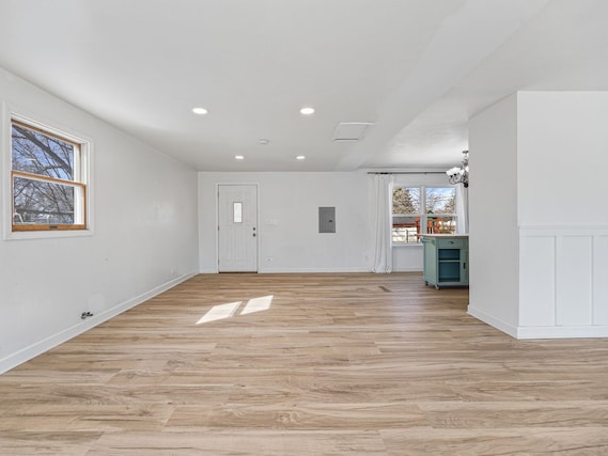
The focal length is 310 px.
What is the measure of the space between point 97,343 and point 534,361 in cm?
385

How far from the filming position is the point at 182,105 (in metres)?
3.08

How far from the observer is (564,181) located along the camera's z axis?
3119mm

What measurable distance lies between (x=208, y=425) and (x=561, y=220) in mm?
3541

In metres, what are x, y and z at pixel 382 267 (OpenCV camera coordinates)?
(1.75, 0.90, 7.14)

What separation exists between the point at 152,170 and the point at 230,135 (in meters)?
1.53

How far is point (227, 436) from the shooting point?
5.39 feet

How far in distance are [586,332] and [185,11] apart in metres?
4.28

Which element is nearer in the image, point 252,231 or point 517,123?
point 517,123

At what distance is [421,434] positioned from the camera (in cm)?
170

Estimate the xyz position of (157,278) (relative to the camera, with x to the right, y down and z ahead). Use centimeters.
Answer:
(-242, 83, 500)

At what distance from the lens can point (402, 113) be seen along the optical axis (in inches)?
136

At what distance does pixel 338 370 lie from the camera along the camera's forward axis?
2.41 m

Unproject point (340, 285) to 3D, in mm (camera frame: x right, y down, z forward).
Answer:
(654, 1061, 5749)

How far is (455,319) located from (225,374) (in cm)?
273

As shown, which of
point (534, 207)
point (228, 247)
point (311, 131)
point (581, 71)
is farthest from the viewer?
point (228, 247)

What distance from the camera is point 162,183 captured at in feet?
17.0

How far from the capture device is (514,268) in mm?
3158

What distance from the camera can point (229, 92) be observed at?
2820 millimetres

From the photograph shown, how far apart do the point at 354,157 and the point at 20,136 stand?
4.61 m

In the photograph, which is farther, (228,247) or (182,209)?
(228,247)

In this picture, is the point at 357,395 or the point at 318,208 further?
the point at 318,208

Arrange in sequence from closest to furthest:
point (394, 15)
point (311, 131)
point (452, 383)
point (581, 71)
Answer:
1. point (394, 15)
2. point (452, 383)
3. point (581, 71)
4. point (311, 131)
